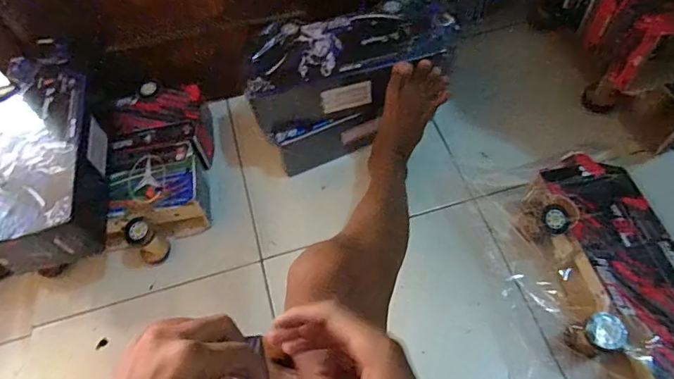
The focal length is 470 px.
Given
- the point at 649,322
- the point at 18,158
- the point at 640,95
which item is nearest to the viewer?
the point at 649,322

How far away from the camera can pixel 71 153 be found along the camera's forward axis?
699mm

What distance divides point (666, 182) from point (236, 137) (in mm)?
816

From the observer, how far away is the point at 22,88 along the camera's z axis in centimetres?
77.5

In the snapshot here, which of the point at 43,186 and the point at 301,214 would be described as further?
the point at 301,214

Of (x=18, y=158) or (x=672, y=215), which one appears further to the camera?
(x=672, y=215)

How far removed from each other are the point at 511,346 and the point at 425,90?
0.421 meters

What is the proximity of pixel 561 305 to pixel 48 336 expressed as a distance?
32.70 inches

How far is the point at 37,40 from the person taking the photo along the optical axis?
0.766 meters

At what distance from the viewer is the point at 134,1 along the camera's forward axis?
32.20 inches

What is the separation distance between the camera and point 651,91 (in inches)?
33.34

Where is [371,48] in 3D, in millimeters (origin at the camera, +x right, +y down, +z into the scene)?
(57, -228, 768)

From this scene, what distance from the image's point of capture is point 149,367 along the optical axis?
0.271 m

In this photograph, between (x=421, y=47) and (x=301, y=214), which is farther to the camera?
(x=301, y=214)

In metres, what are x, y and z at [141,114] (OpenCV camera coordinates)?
(-0.364, -0.139, 0.876)

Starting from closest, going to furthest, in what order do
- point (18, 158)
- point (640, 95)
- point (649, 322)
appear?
1. point (649, 322)
2. point (18, 158)
3. point (640, 95)

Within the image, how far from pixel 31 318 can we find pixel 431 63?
2.605 ft

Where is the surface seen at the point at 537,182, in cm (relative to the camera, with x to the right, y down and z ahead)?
(31.9, -1.1, 75.2)

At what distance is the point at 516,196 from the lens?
0.779 meters

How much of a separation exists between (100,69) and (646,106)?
98.3cm

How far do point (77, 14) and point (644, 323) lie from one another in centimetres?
97.2

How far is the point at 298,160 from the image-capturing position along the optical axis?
0.877m

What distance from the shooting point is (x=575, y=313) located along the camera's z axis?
71.5 cm
